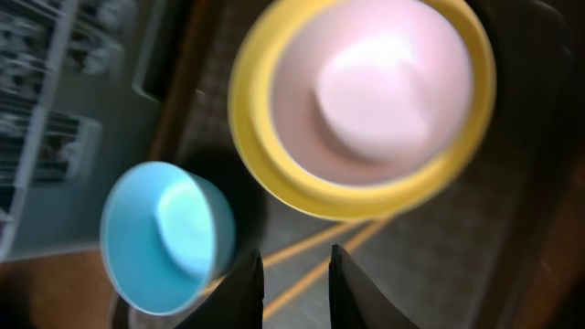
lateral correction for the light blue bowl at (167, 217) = left
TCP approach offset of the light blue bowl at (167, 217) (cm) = 16.9
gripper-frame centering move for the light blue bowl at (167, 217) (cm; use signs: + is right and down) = (-12.1, 9.8)
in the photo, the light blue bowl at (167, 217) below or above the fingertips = above
